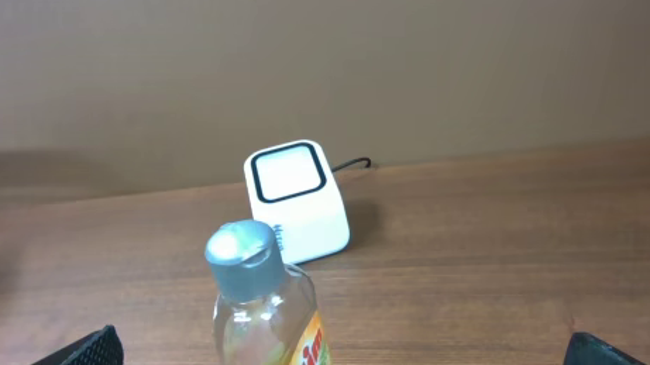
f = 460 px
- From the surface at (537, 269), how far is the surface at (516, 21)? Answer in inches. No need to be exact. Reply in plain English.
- The surface at (537, 269) and the surface at (516, 21) sit about 11 inches from each other.
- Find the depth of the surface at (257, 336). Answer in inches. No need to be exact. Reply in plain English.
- The z-distance from the camera to the surface at (257, 336) is 7 inches.
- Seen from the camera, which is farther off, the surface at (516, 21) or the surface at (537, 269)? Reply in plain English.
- When the surface at (516, 21) and the surface at (537, 269) are compared by camera distance, the farther is the surface at (516, 21).
